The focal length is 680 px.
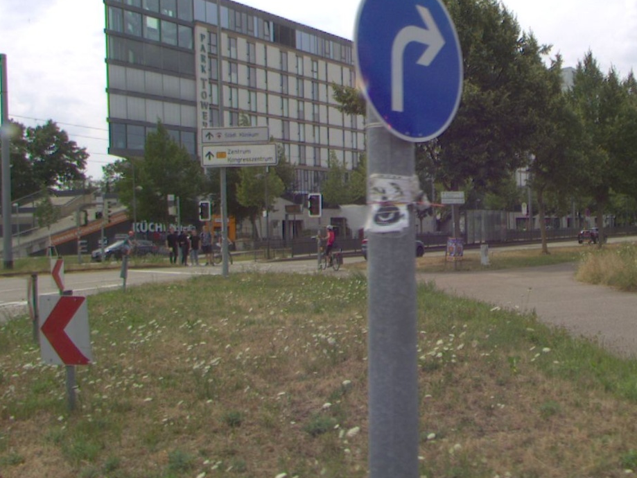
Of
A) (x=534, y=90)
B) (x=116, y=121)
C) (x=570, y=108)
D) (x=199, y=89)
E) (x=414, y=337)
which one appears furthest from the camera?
(x=199, y=89)

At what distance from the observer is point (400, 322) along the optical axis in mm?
10026

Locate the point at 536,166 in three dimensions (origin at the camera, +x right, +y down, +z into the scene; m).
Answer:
(12.53, -3.98, 37.68)

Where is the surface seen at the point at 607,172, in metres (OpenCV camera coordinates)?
(18.76, -4.15, 41.98)

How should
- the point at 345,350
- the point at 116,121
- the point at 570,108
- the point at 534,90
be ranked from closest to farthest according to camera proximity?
1. the point at 345,350
2. the point at 534,90
3. the point at 570,108
4. the point at 116,121

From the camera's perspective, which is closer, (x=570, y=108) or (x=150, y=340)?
(x=150, y=340)

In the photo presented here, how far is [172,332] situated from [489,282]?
11.3 meters

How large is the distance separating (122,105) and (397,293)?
6602 cm

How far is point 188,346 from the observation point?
8533mm

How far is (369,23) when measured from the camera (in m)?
2.47

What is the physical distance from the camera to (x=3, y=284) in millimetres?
22709

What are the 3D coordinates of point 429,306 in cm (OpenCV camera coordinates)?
(206, 120, 1240)

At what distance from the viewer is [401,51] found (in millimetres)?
2583

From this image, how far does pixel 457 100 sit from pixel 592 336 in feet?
23.3

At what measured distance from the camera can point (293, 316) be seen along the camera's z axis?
11.9 metres

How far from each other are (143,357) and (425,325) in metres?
4.04

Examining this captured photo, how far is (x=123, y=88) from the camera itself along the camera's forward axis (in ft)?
245

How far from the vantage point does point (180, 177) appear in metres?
60.8

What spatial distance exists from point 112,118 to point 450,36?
75.3 m

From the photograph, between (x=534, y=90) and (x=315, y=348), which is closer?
(x=315, y=348)

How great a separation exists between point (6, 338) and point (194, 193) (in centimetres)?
5281

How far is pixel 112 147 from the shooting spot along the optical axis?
244ft

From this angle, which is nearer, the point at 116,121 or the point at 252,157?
the point at 252,157
